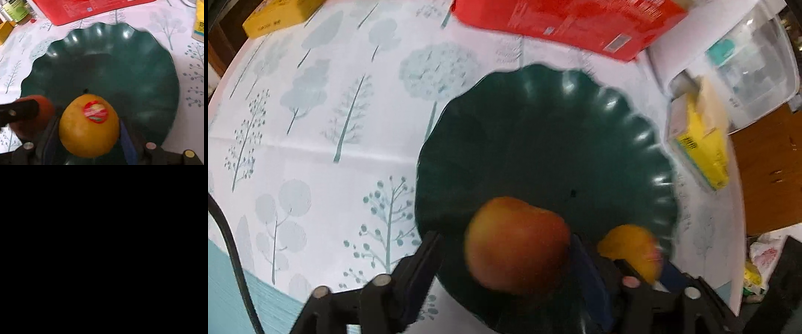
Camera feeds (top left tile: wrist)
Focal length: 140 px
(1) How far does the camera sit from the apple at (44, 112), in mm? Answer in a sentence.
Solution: The apple at (44, 112) is at a depth of 136mm.
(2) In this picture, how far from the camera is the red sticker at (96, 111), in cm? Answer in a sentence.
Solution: The z-distance from the camera to the red sticker at (96, 111) is 10cm.
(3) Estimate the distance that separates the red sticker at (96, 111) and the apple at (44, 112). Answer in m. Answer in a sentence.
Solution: The direct distance between the red sticker at (96, 111) and the apple at (44, 112) works out to 0.07m.
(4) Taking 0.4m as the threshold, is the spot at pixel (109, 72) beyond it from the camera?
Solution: no
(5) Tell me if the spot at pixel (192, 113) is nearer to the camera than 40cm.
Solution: yes
